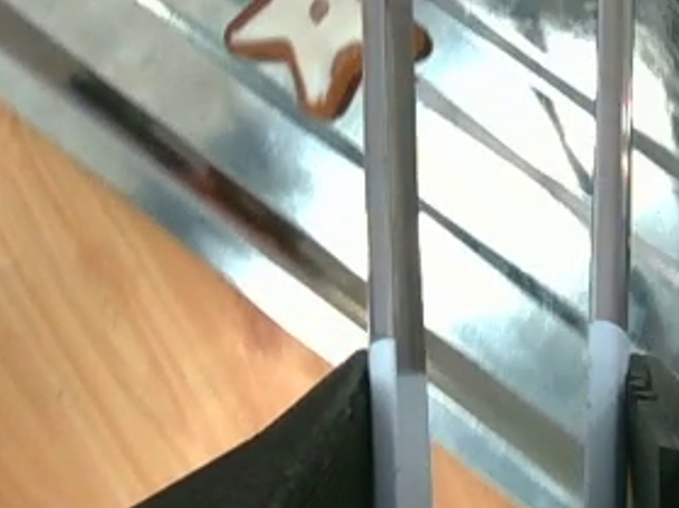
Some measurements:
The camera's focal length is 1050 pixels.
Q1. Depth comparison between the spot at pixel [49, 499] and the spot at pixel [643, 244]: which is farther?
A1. The spot at pixel [49, 499] is the more distant one.

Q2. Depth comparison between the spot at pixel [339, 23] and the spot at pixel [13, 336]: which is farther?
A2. The spot at pixel [13, 336] is the more distant one.

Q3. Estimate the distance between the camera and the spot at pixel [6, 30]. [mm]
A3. Roughly 294 mm.

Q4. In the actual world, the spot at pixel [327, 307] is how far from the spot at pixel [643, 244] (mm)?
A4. Roughly 79 mm.

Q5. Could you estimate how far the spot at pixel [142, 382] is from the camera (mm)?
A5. About 290 mm.

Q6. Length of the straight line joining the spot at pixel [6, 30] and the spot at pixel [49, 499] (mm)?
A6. Looks like 125 mm.

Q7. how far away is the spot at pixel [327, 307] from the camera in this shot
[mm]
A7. Approximately 264 mm.

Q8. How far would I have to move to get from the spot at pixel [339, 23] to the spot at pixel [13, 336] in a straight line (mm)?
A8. The distance is about 125 mm.

